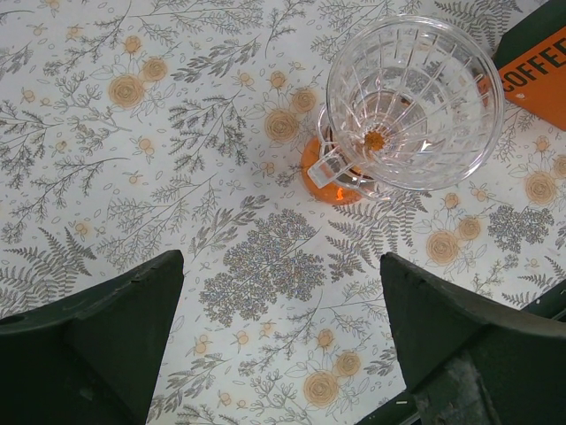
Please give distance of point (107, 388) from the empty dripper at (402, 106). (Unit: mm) 245 millimetres
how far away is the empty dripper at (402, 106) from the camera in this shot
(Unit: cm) 25.2 centimetres
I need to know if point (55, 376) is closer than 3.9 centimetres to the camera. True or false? false
